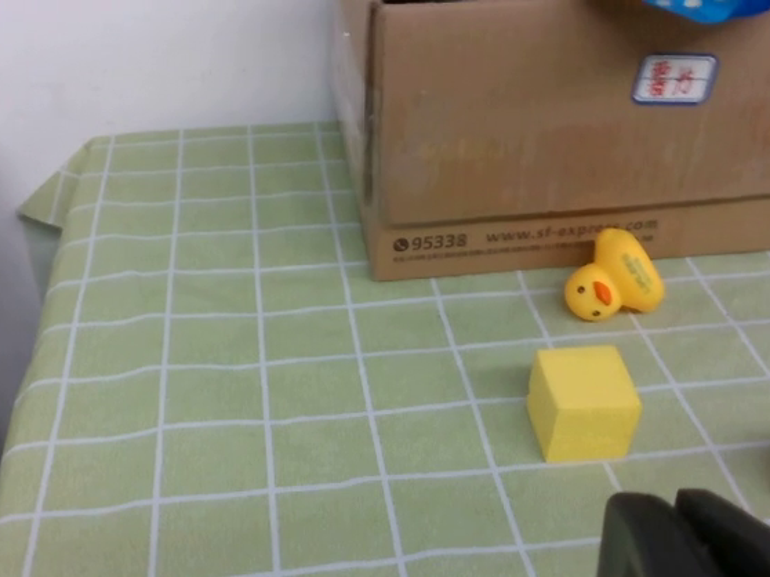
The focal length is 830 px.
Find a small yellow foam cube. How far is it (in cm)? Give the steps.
Pixel: (581, 401)
Opposite edges: (580, 346), (587, 459)
Size in the image = √((587 - 580)² + (459 - 346)²) = 113 px
Actual size ≈ 5.0 cm
Depth = focal length · actual size / size in the image = 830 · 5.0 / 113 = 36.7 cm
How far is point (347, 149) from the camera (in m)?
0.54
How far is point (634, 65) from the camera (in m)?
0.40
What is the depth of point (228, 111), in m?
0.63
